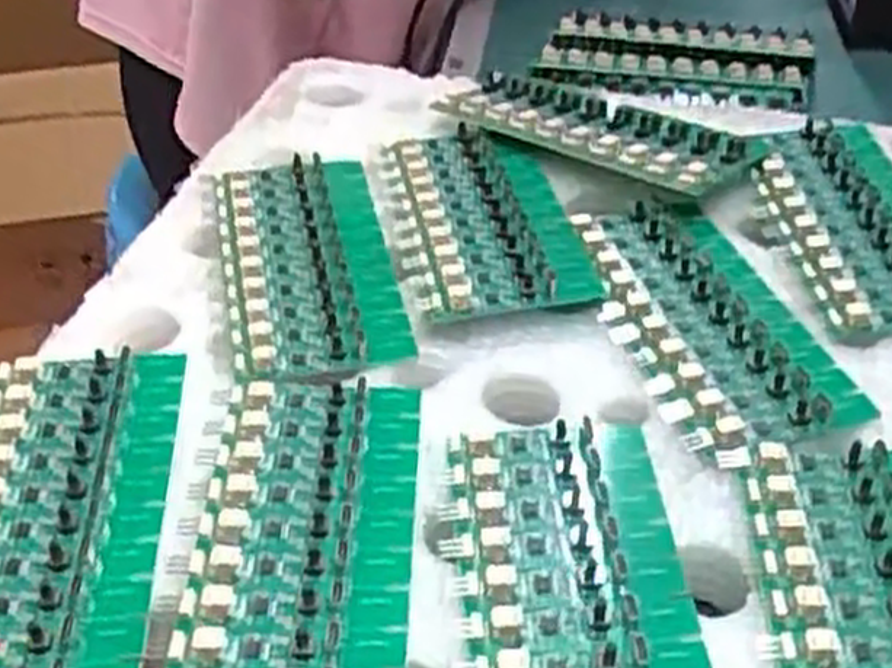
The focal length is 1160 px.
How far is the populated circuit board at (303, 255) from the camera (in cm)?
44.1
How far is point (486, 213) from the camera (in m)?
0.450
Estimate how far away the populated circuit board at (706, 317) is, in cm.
40.8
